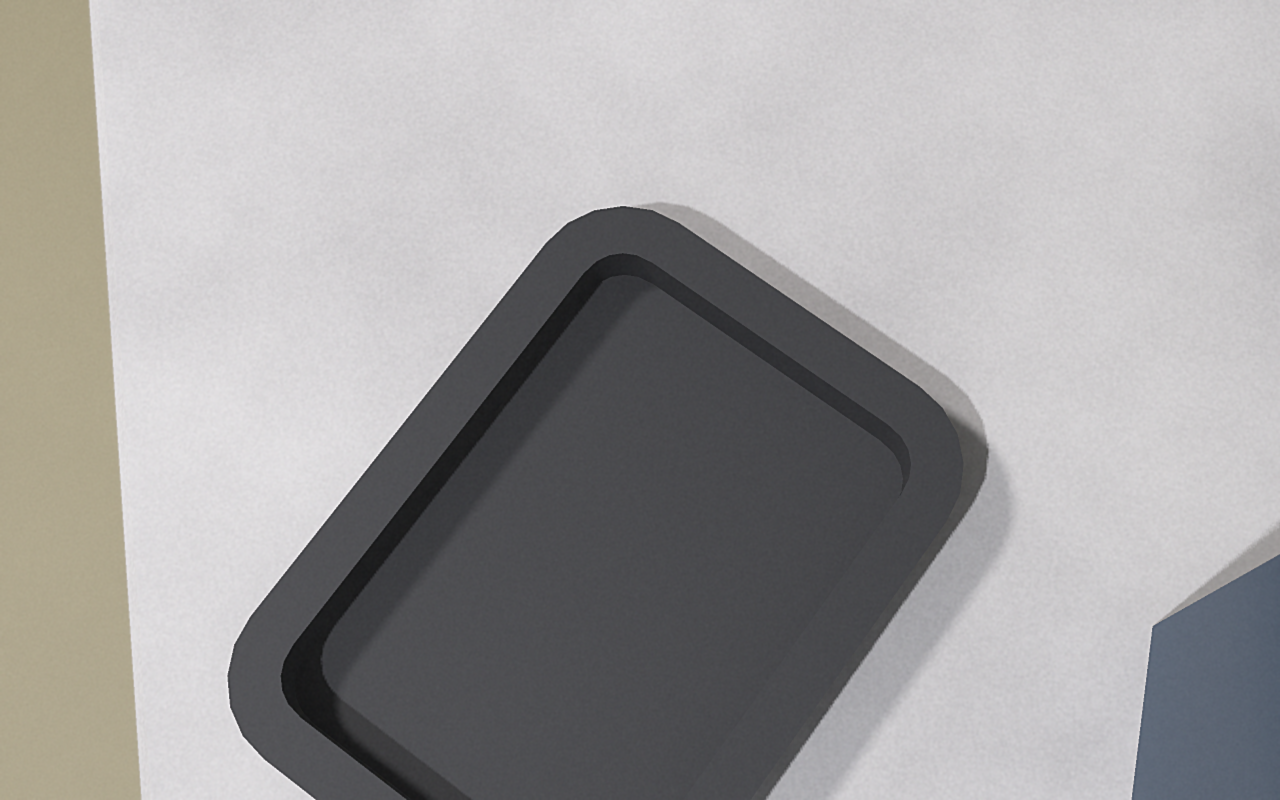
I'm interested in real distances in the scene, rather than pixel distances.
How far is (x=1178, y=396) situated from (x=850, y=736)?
0.07m

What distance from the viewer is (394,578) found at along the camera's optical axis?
265 mm

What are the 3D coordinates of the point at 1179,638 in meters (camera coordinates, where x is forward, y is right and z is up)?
(0.247, 0.074, -0.033)

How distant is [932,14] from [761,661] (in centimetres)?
10.9

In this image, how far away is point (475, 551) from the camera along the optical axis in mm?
266

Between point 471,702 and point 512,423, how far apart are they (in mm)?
42

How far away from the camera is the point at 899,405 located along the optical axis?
26.1 cm

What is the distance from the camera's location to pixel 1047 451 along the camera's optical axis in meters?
0.27

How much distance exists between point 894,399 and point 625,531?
44 mm

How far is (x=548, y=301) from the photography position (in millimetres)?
266

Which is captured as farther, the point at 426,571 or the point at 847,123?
the point at 847,123

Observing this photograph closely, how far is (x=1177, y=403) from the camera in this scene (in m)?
0.27

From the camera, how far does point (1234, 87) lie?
0.941 ft

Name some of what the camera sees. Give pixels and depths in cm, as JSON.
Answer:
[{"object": "tray", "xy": [602, 543], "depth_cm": 26.6}]

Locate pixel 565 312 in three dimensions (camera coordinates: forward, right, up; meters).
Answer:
(0.272, -0.011, 0.013)

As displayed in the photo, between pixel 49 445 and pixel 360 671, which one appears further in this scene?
pixel 49 445

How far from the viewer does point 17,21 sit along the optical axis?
3.204 ft

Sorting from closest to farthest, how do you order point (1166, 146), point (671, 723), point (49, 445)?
1. point (671, 723)
2. point (1166, 146)
3. point (49, 445)
